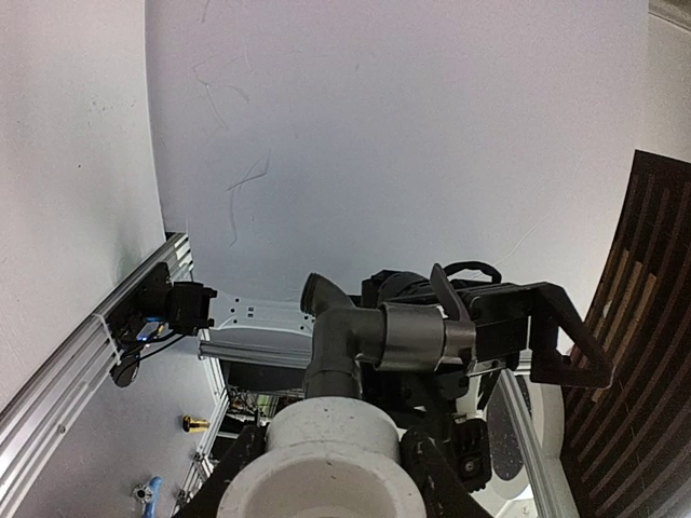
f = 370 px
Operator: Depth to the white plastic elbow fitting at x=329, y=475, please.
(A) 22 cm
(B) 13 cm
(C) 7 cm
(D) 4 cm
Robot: (C) 7 cm
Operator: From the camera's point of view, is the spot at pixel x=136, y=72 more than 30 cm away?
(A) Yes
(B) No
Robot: (A) Yes
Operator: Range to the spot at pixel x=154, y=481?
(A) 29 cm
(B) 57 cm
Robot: (B) 57 cm
